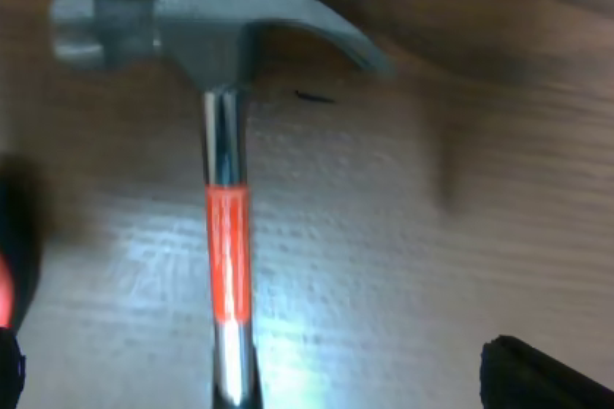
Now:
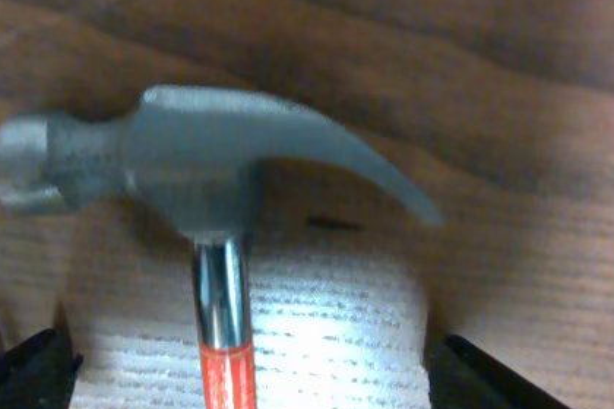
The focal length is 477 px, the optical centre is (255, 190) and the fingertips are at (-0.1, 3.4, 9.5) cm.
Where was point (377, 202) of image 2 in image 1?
[348, 79]
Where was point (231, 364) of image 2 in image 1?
[231, 201]
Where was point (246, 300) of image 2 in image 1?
[242, 149]
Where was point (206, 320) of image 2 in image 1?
[211, 162]
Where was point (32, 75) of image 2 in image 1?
out of view
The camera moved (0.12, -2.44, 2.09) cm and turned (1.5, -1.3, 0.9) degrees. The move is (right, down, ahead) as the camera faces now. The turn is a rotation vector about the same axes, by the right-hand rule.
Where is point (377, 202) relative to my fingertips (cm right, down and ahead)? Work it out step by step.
In image 1: (348, 79)
Lens distortion: small
Without the rotation = (348, 79) rotated by (-1.5, 1.3, -0.9) degrees = (357, 90)
Disparity in y = 90 − 202 = -112 px
Pixels from centre = 90 − 190 = -100 px
Depth = (focal length × move down − pixels from centre × move ahead) / disparity = (477 × (-2.44) − (-100) × 2.09) / (-112) = (-1163.88 − (-209)) / (-112) = -954.88 / (-112) = 8.5 cm
Right of the camera = (x − centre x) × depth / focal length = (377 − 255) × 8.5 / 477 = 2.2 cm
Down from the camera = (y − centre y) × depth / focal length = (202 − 190) × 8.5 / 477 = 0.2 cm
Offset = (right, down, depth) − fingertips = (2.2, 0.2, 8.5) − (-0.1, 3.4, 9.5) = (2.3, -3.2, -1.0) cm
Is that point where the fingertips would close? no
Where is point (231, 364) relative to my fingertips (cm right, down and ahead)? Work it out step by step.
In image 1: (231, 201)
Lens distortion: small
Without the rotation = (231, 201) rotated by (-1.5, 1.3, -0.9) degrees = (242, 214)
Disparity in y = 214 − 364 = -150 px
Pixels from centre = 214 − 190 = 24 px
Depth = (focal length × move down − pixels from centre × move ahead) / disparity = (477 × (-2.44) − 24 × 2.09) / (-150) = (-1163.88 − 50.16) / (-150) = -1214.04 / (-150) = 8.1 cm
Right of the camera = (x − centre x) × depth / focal length = (231 − 255) × 8.1 / 477 = -0.4 cm
Down from the camera = (y − centre y) × depth / focal length = (364 − 190) × 8.1 / 477 = 3.0 cm
Offset = (right, down, depth) − fingertips = (-0.4, 3.0, 8.1) − (-0.1, 3.4, 9.5) = (-0.3, -0.4, -1.4) cm
Is that point where the fingertips would close? maybe
